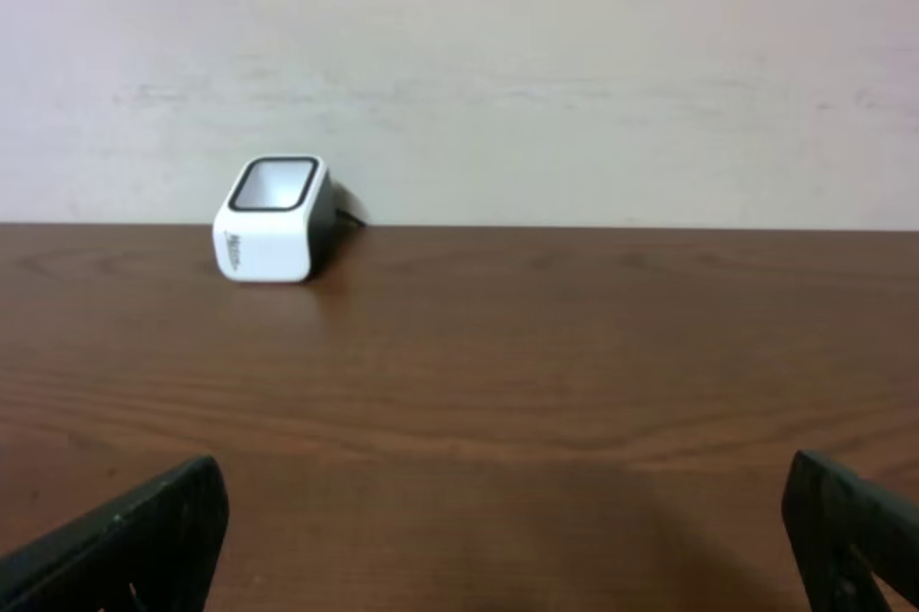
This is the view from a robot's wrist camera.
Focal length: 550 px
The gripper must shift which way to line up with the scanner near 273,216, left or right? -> left
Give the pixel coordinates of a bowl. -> bowl not found
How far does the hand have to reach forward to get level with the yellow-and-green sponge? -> not in this picture
